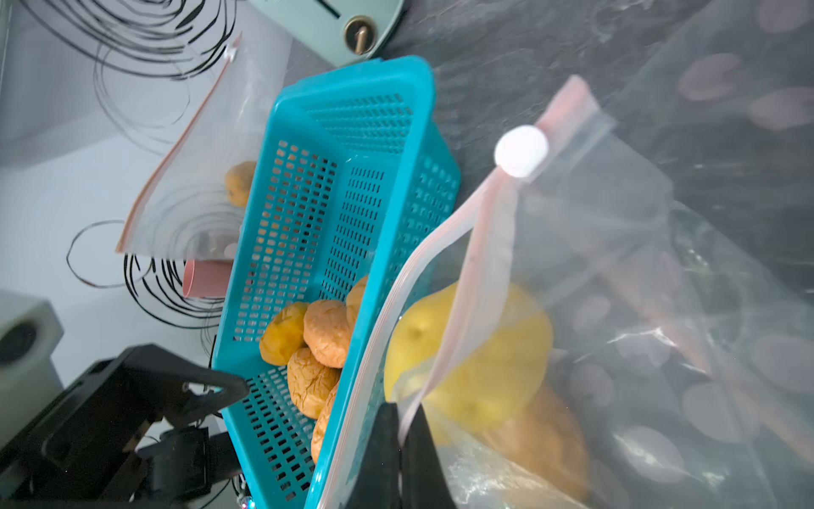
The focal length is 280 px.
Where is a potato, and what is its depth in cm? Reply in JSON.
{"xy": [281, 342], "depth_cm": 34.6}
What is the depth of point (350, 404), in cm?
17.7
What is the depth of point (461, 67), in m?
0.283
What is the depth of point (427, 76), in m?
0.168
